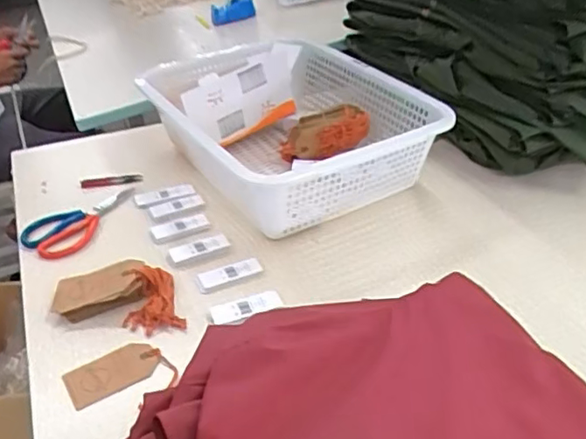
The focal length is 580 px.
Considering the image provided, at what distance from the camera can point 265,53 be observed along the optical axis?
1012 millimetres

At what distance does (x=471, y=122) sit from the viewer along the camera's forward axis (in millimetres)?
952

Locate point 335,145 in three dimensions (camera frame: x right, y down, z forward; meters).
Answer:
(0.071, -0.124, 0.978)

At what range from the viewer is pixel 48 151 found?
103.9 cm

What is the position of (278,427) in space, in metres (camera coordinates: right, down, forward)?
(-0.010, 0.151, 0.423)

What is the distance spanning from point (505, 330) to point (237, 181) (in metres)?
0.416

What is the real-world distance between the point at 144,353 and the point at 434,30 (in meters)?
0.666

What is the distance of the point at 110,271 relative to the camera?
0.741 meters

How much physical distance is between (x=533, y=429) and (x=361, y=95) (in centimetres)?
67.6

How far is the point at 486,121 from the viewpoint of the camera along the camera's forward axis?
37.38 inches

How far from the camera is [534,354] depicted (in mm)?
501

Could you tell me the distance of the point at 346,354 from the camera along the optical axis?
0.467 m

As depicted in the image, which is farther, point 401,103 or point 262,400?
point 401,103

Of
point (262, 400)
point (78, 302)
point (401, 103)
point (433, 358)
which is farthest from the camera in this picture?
point (401, 103)

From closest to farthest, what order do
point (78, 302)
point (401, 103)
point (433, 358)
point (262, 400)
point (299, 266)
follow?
point (262, 400)
point (433, 358)
point (78, 302)
point (299, 266)
point (401, 103)

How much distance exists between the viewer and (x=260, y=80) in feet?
3.225

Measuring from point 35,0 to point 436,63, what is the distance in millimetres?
1506

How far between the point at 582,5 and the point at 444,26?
213mm

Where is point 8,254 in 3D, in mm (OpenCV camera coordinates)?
(-824, 100, 1686)

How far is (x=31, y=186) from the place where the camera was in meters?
1.000

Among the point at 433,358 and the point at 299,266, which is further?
the point at 299,266

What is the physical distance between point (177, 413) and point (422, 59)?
0.796 m

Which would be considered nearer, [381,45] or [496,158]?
[496,158]
